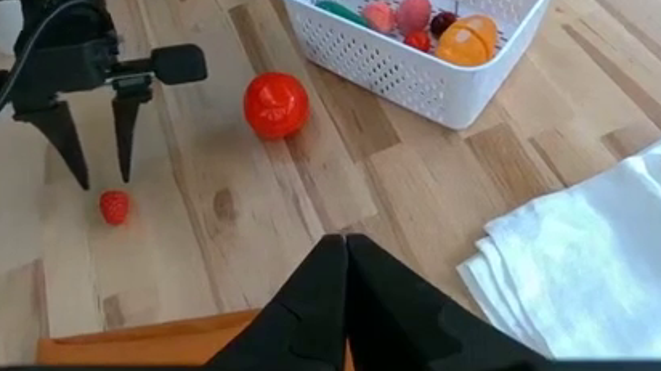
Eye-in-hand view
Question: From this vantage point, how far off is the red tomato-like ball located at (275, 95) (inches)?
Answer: 16.6 inches

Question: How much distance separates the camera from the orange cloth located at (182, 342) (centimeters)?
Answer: 35.9 centimeters

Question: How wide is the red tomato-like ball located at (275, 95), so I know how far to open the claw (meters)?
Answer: 0.051 meters

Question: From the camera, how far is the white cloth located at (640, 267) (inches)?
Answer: 13.2 inches

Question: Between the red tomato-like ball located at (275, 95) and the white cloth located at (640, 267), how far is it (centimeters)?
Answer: 28.4 centimeters

